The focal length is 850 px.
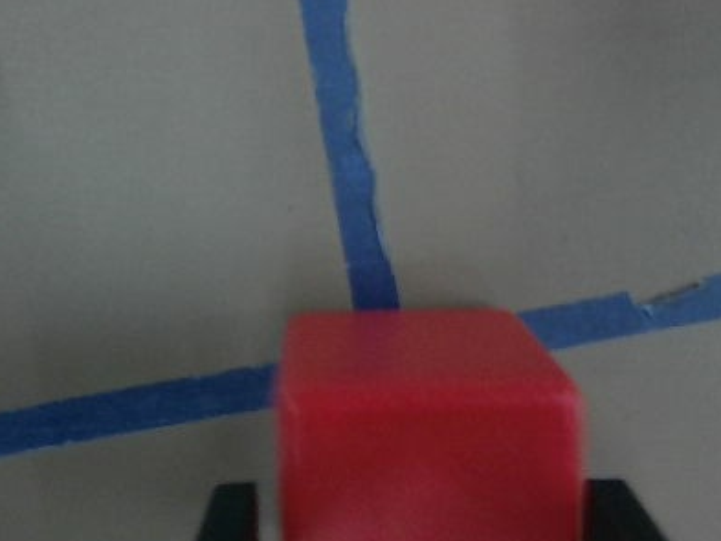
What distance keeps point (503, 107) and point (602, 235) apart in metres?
0.04

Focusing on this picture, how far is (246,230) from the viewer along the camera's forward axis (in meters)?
0.18

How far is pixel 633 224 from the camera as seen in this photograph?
7.17 inches

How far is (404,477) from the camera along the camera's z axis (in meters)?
0.14

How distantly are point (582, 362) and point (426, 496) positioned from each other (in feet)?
0.21

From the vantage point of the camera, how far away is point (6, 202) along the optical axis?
175mm

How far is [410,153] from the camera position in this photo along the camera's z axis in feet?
0.58

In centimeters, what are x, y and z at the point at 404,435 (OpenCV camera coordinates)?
(0.7, 2.6, 13.7)

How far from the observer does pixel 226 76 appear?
0.17 metres

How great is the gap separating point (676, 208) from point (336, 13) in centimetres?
8.3

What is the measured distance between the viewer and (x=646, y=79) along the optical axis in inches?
6.93

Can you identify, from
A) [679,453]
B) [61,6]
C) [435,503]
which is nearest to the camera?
[435,503]

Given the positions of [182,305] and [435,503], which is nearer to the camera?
[435,503]

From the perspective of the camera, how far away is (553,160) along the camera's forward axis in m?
0.18

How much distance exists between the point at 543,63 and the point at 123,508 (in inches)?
5.18

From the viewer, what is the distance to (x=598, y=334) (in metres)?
0.19

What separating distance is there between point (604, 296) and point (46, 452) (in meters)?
0.12

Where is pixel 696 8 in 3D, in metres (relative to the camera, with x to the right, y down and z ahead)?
(0.069, -0.054, 0.173)

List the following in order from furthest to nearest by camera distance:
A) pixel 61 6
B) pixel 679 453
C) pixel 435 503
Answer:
pixel 679 453 > pixel 61 6 > pixel 435 503

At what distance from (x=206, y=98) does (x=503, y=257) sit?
71 mm

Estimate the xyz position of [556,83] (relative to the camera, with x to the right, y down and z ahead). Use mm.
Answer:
(41, -39, 175)

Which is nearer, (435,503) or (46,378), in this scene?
(435,503)
